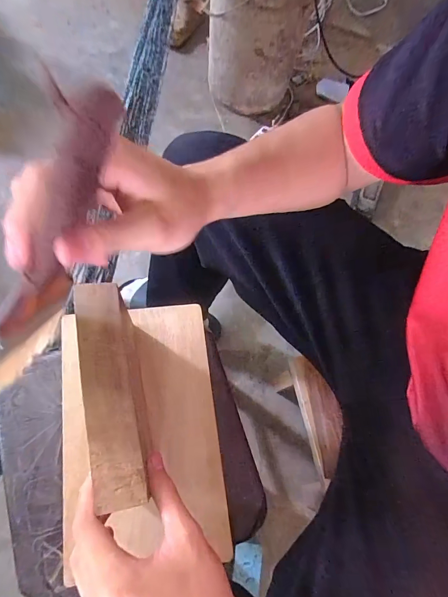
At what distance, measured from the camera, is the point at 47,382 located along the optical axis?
352 millimetres

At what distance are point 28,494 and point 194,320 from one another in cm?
24.8

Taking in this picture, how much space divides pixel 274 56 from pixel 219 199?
3.149ft

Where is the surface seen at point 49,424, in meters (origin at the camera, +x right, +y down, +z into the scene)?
(-0.190, 0.142, 0.334)

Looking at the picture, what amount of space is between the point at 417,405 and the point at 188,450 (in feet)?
0.825

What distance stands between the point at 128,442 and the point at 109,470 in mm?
22

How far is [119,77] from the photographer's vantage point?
1.213m

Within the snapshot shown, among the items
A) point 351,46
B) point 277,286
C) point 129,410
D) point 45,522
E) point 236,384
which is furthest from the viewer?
point 351,46

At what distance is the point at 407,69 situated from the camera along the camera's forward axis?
0.281 m

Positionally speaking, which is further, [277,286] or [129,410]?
[277,286]

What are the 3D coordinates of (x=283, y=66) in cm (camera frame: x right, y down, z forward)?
(16.5, -64.8, 107.9)

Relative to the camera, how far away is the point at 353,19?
4.592 ft

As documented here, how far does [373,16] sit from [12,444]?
5.896 ft

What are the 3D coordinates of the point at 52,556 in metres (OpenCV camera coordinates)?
(-0.168, 0.256, 0.286)

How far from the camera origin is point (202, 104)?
1260mm

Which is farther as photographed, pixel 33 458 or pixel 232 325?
pixel 232 325

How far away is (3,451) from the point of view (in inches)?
12.39

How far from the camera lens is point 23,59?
1.204m

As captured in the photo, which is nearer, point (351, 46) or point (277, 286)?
point (277, 286)

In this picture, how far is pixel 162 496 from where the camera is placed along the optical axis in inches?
8.72

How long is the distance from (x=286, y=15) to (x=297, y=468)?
110.0cm

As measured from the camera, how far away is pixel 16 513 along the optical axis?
296 mm

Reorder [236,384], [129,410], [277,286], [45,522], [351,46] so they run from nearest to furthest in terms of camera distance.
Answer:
1. [129,410]
2. [45,522]
3. [277,286]
4. [236,384]
5. [351,46]
